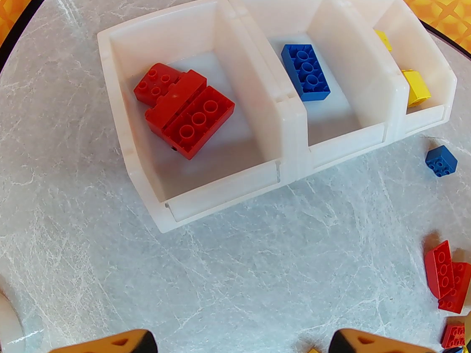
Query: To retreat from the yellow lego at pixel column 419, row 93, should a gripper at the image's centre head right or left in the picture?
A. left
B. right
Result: A. left
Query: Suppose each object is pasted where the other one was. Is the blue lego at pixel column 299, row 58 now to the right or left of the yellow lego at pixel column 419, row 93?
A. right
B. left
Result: A. right
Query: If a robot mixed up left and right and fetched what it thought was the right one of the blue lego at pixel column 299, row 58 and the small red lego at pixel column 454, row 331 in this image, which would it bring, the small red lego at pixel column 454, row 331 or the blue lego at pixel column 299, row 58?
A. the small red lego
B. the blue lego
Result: B. the blue lego
